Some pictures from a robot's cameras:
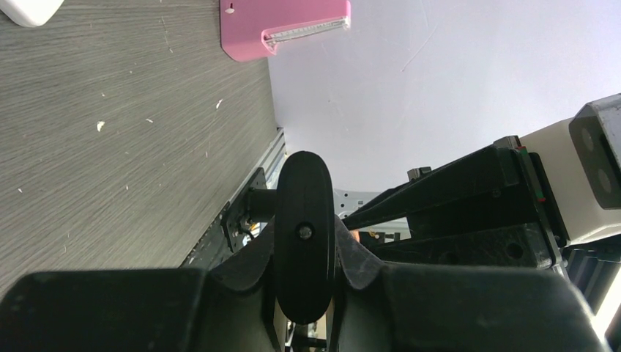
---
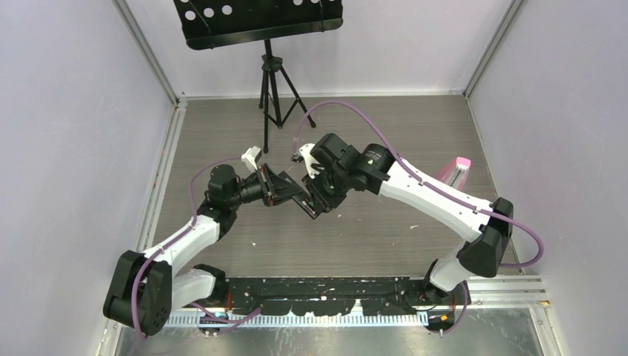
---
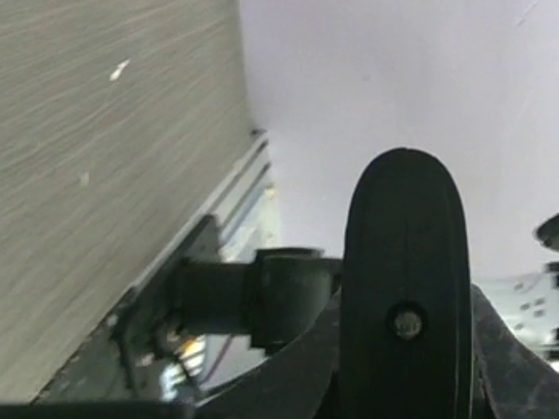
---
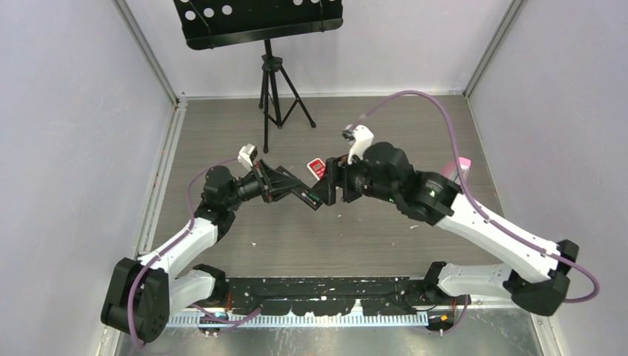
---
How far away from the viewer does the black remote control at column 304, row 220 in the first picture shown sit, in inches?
3.0

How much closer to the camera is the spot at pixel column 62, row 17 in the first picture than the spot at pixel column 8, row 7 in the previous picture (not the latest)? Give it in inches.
6.3

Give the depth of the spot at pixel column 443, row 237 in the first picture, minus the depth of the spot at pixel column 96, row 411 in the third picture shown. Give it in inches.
5.0

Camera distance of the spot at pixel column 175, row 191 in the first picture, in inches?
14.9

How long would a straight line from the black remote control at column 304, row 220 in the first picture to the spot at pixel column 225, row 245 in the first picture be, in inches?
18.4

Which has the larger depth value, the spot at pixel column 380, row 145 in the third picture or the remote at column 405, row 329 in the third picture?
spot at pixel column 380, row 145 in the third picture

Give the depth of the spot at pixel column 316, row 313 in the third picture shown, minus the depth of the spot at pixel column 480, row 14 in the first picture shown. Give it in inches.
-20.8

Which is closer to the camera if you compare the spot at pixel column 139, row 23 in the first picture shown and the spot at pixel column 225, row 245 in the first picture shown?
spot at pixel column 139, row 23 in the first picture shown

